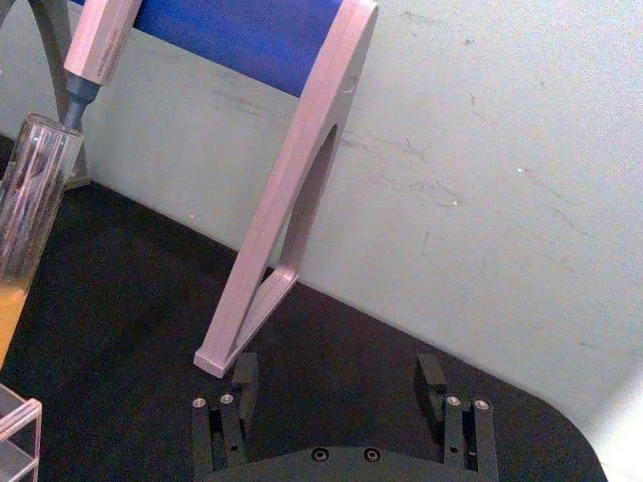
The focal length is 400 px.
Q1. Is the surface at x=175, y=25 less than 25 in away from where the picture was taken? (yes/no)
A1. yes

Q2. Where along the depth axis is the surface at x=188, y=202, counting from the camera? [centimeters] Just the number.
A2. 46.8

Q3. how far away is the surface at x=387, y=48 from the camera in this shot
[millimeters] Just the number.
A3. 353

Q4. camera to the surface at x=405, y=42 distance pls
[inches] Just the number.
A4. 13.7

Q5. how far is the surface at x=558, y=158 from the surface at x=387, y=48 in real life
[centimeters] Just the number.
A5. 18.0

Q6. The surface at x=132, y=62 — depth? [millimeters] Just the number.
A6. 430

